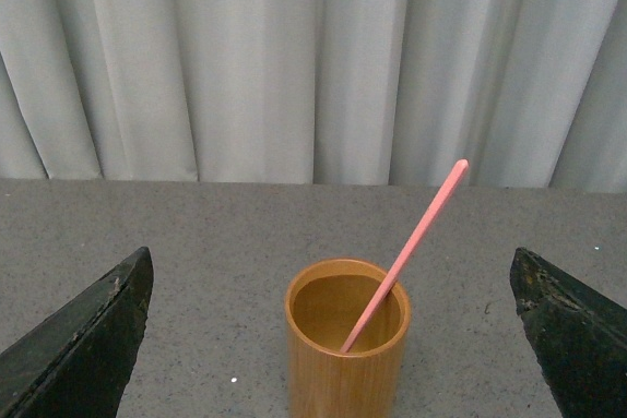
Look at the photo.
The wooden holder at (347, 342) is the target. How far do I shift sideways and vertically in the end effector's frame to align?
Right: 3.5cm and down: 19.9cm.
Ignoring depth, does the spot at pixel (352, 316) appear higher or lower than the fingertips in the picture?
Lower.
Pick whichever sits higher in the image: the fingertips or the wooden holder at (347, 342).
The fingertips.
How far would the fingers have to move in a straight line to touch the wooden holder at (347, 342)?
~24.0cm.
